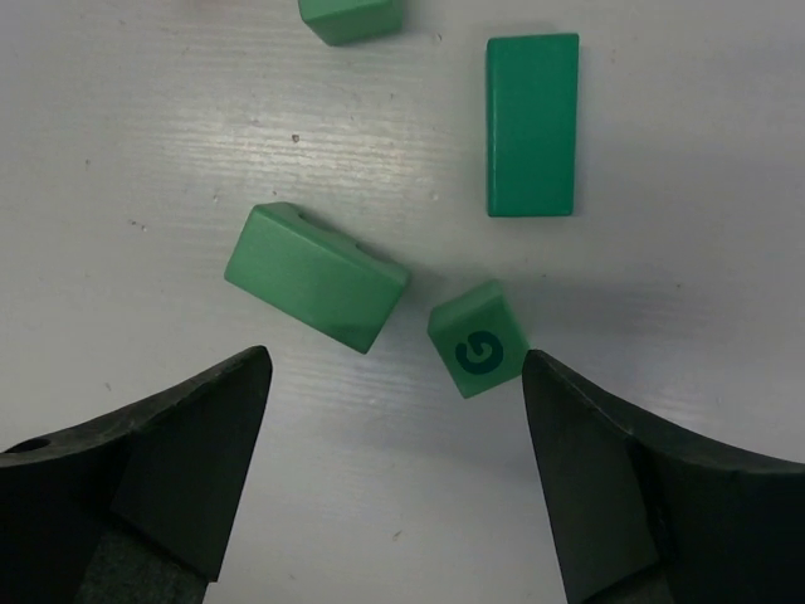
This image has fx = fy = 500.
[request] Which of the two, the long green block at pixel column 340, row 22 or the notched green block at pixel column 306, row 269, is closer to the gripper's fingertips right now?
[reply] notched green block
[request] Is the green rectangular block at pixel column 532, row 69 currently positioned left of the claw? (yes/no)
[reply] no
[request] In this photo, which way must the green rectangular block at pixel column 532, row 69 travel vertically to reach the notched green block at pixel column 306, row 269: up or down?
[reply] down
